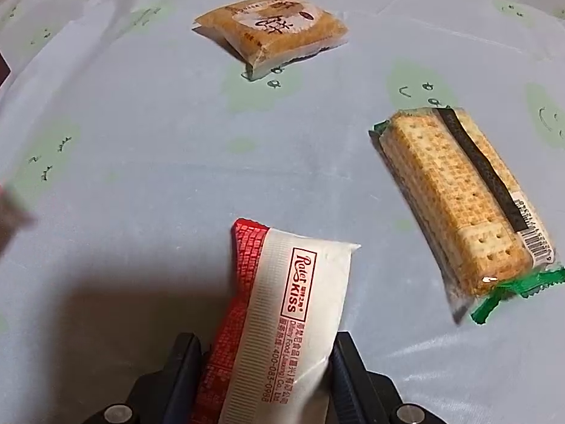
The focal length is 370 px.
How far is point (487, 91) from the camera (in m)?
0.193
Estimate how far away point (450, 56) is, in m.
0.212
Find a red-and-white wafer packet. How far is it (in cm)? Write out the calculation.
Position in the image: (263, 398)
Edge pixels: (215, 338), (326, 363)
Size in the image = √((326 − 215)² + (363 − 338)²) = 114 px
Actual size ≈ 3.5 cm
Depth = focal length × actual size ÷ size in the image = 370 × 3.5 ÷ 114 = 11.4 cm
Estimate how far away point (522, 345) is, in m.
0.115
